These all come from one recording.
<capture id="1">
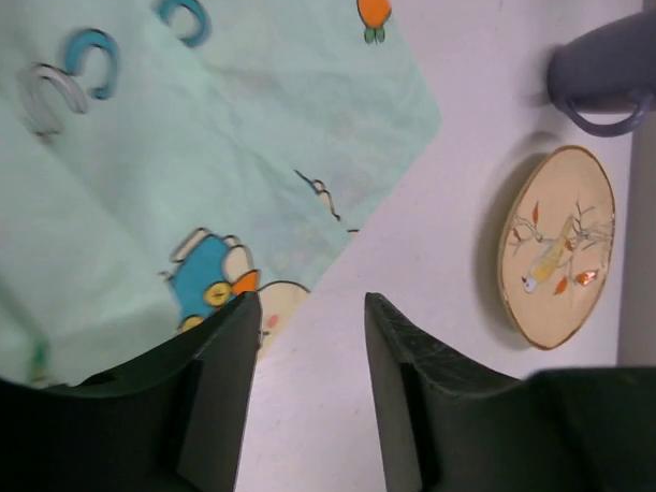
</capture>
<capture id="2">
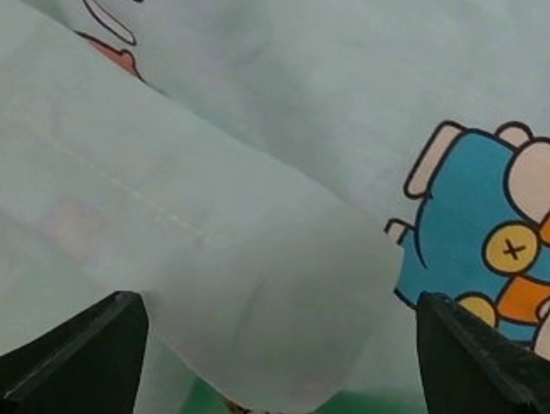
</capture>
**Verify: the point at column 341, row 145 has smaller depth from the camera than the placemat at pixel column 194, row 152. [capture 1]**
No.

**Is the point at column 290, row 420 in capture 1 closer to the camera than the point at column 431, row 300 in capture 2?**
No.

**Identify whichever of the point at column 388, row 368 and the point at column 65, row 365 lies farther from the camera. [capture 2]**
The point at column 388, row 368.

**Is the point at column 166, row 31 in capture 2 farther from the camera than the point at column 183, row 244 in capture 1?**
No.

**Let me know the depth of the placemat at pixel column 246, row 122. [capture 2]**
19.5 cm.

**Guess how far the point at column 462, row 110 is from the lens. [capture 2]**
17.9 cm.

